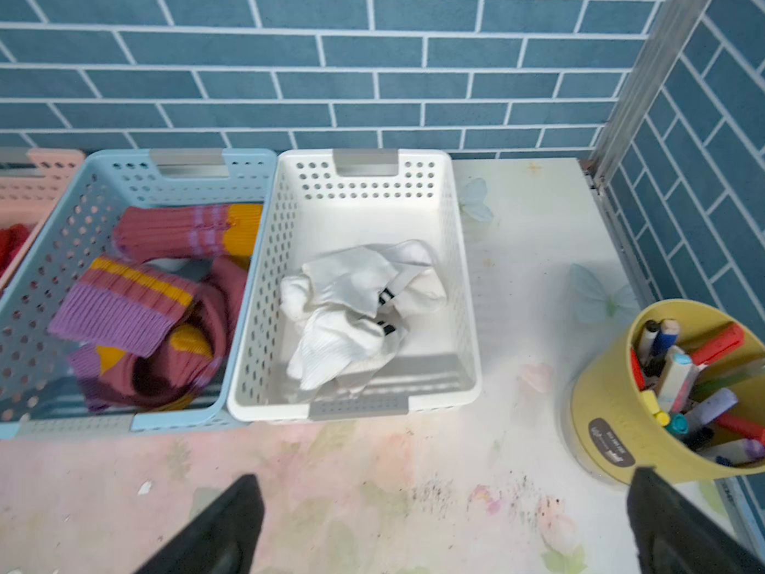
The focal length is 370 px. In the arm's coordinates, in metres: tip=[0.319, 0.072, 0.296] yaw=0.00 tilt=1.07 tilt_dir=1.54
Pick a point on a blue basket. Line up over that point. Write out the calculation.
Blue basket: pixel (11, 394)
Where the gripper would land: (417, 533)
Error right in the image ≈ -0.364 m
Error up in the image ≈ 0.089 m
Image right, in the arm's axes = (cos(yaw), sin(yaw)) = (cos(0.00), sin(0.00)) = (1.000, 0.000)
Image up, in the arm's axes = (-sin(yaw), cos(yaw)) = (0.000, 1.000)
Move = error right × image right + error up × image up = -0.364 × (1.000, 0.000) + 0.089 × (0.000, 1.000) = (-0.364, 0.089) m
New position = tip + move = (0.319, 0.072) + (-0.364, 0.089) = (-0.045, 0.161) m
Length of the move = √((-0.364)² + 0.089²) = 0.375 m
Lined up already (within 0.02 m)? 0.375 ≥ 0.02, so no
